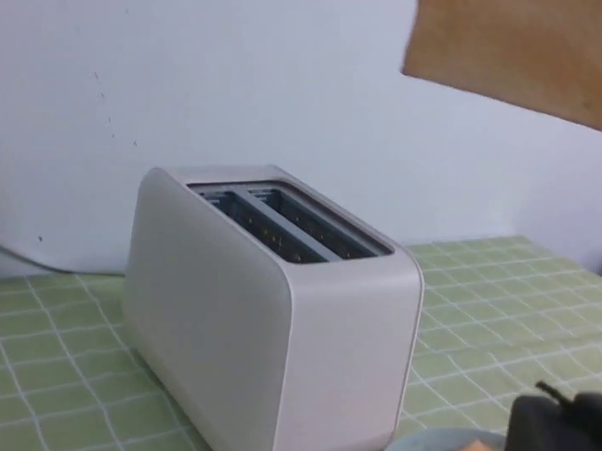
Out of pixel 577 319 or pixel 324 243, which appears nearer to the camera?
pixel 324 243

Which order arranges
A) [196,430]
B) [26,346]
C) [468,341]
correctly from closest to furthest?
[196,430], [26,346], [468,341]

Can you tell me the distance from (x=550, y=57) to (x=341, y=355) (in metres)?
0.214

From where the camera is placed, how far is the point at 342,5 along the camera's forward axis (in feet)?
2.743

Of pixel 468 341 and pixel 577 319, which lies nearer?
pixel 468 341

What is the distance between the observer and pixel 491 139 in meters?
1.041

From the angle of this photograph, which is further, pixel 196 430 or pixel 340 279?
pixel 196 430

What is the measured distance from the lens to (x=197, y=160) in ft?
2.673

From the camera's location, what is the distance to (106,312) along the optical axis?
0.711m

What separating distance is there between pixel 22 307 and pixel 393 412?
362 mm

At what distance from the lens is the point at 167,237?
56.1 centimetres

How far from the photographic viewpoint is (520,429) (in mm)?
110

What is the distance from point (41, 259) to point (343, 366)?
0.401m

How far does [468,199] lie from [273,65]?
1.255ft

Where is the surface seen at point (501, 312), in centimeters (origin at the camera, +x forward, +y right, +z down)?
(87.1, 22.6, 9.9)

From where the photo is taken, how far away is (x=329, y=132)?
0.895 meters

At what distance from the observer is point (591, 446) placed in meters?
0.100

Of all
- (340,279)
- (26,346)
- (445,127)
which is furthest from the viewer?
(445,127)

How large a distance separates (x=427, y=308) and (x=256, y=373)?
0.409 metres

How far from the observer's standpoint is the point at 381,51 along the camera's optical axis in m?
0.887

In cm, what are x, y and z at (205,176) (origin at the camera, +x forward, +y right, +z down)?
(60.1, -7.5, -3.9)

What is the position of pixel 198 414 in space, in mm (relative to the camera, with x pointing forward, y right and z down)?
(538, -73, 135)

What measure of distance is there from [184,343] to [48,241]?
0.282 metres
